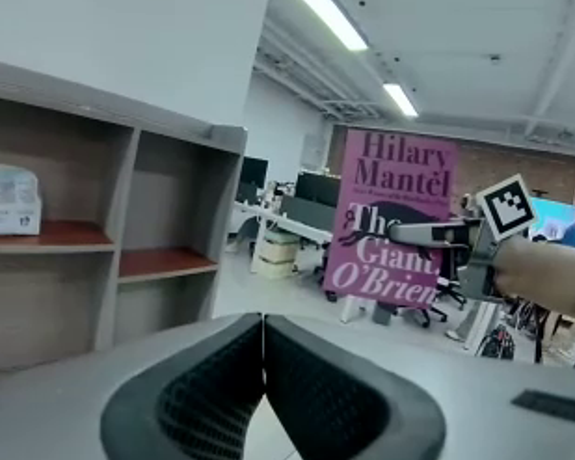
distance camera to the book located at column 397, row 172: 39cm
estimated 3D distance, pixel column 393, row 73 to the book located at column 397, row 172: 384cm
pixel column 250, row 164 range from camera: 332cm
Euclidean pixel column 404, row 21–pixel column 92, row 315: 314cm
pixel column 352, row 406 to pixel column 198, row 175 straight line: 69cm
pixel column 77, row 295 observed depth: 52cm
